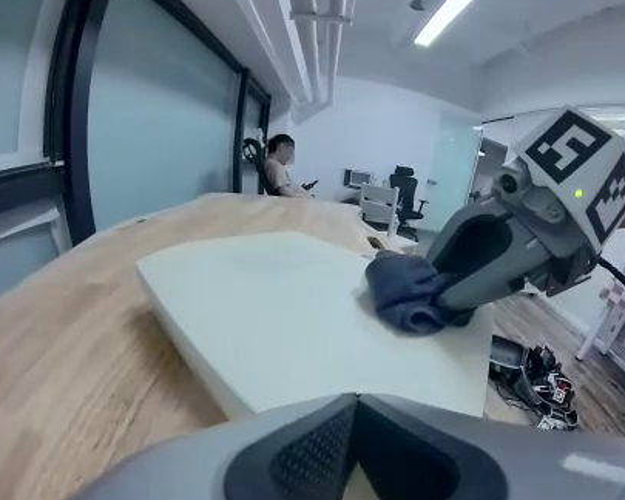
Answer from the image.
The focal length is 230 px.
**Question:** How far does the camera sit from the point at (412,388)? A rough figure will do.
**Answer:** It's roughly 12 centimetres from the lens.

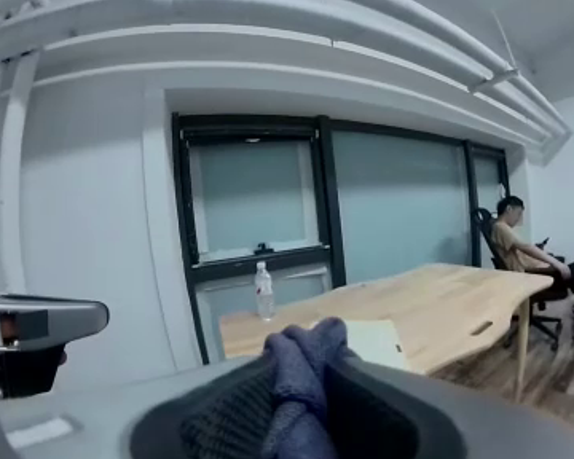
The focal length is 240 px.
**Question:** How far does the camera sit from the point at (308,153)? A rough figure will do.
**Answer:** It's roughly 159 centimetres from the lens.

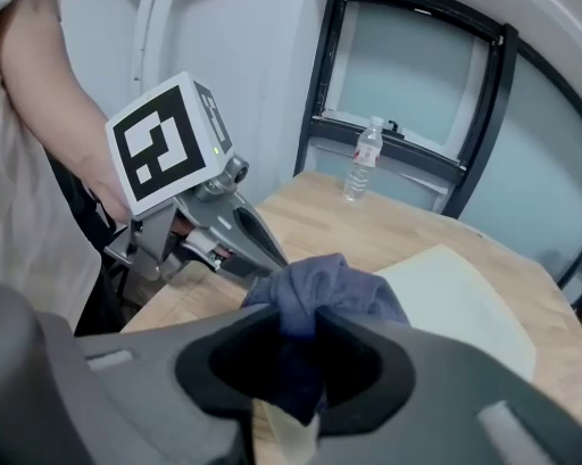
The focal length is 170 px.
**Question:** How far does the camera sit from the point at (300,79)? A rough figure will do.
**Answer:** It's roughly 59 centimetres from the lens.

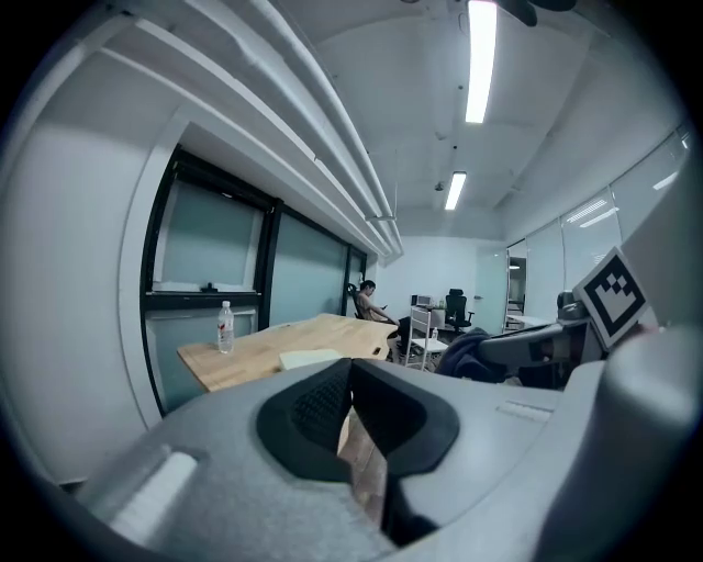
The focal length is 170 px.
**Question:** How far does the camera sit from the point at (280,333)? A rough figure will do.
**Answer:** It's roughly 99 centimetres from the lens.

